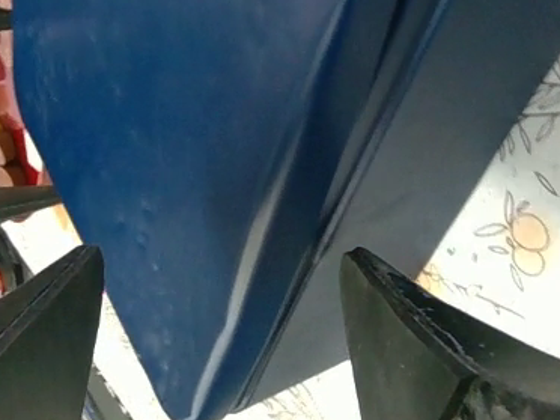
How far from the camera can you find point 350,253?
14.1 cm

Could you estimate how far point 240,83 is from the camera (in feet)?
0.421

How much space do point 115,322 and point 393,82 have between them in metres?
0.358

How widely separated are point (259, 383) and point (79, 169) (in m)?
0.100

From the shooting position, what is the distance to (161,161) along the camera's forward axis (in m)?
0.167

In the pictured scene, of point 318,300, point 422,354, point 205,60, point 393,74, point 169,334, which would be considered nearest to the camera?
point 422,354

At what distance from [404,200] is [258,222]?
3.9cm

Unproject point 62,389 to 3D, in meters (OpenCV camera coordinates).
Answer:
(-0.038, 0.031, 0.112)

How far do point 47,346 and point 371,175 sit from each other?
71 millimetres

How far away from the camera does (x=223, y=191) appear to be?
5.66 inches

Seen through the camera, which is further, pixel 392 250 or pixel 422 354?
pixel 392 250

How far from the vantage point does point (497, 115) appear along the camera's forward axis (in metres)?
0.152

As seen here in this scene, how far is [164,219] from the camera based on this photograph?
0.571 feet

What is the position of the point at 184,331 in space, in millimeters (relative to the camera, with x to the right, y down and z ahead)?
(-27, 34, 181)

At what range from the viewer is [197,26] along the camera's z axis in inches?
5.38

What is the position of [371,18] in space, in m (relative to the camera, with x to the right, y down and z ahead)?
(0.014, -0.031, 0.105)

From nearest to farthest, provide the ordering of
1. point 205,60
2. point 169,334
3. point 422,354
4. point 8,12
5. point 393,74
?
point 422,354 → point 393,74 → point 205,60 → point 169,334 → point 8,12

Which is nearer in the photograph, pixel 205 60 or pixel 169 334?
pixel 205 60

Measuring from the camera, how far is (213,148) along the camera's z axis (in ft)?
0.468

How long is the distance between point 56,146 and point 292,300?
13.4 centimetres

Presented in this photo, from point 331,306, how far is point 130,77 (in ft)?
0.269

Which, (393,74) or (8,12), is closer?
(393,74)

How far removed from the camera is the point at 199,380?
182 mm
